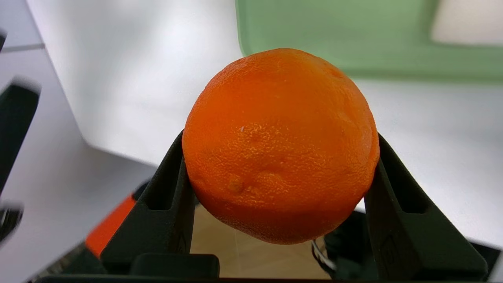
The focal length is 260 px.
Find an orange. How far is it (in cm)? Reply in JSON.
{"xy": [279, 145], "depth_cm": 6.9}
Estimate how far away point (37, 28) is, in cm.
44.3
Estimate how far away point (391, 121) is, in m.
0.220
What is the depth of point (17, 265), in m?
0.487
